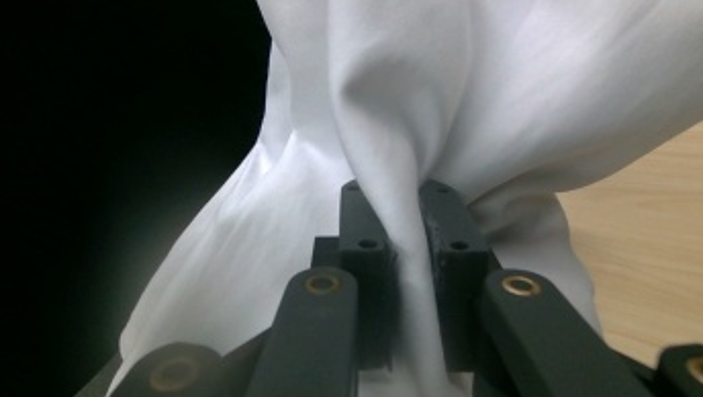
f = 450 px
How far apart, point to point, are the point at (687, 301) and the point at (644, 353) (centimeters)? Around 4.7 cm
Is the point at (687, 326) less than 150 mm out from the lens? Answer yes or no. No
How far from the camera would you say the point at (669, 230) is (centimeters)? Around 32.4 cm
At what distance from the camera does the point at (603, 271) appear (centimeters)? Around 32.2 cm
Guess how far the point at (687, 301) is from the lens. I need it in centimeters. Around 28.3 cm
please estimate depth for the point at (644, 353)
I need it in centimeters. Around 27.1 cm
